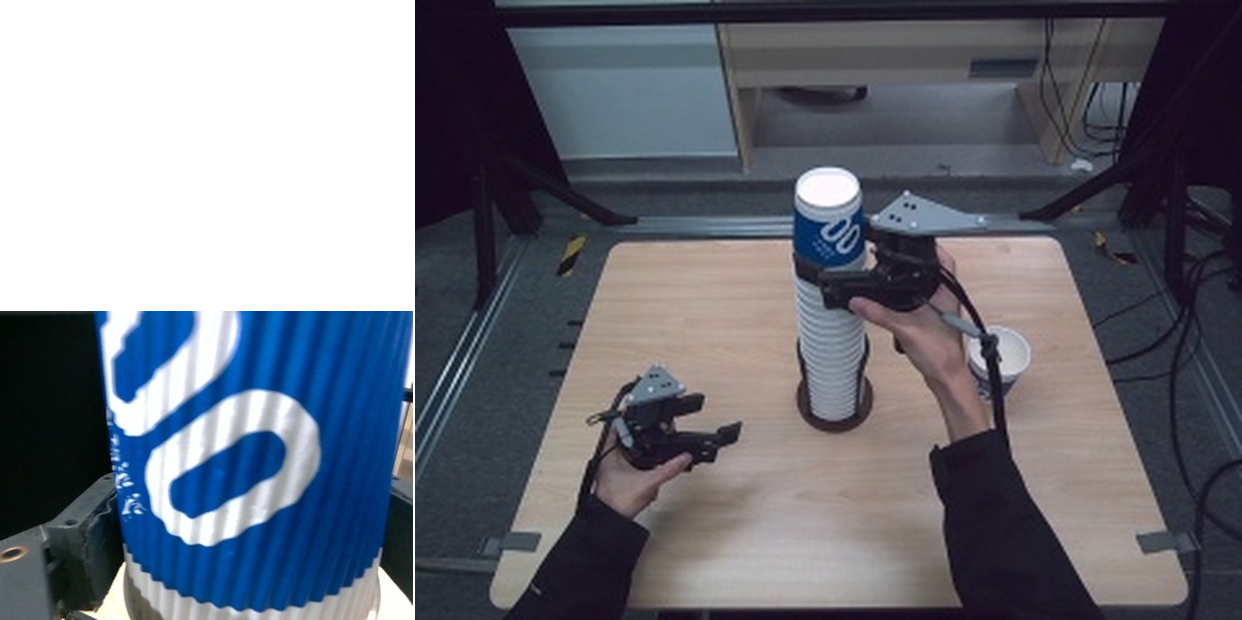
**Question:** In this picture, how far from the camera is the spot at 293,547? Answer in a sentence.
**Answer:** From where the picture was taken, the spot at 293,547 is about 5.4 centimetres away.

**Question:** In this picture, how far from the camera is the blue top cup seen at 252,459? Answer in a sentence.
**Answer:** From where the picture was taken, the blue top cup seen at 252,459 is about 4.9 centimetres away.

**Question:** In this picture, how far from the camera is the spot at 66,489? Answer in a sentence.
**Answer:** From where the picture was taken, the spot at 66,489 is about 106.0 centimetres away.

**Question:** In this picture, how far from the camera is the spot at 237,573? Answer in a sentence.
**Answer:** From where the picture was taken, the spot at 237,573 is about 5.6 centimetres away.

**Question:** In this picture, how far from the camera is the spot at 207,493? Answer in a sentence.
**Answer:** From where the picture was taken, the spot at 207,493 is about 5.3 centimetres away.

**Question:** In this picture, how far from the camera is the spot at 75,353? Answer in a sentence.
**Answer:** From where the picture was taken, the spot at 75,353 is about 94.1 centimetres away.

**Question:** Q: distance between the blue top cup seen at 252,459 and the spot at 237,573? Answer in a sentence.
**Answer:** The distance separating the blue top cup seen at 252,459 and the spot at 237,573 is roughly 2.4 centimetres.

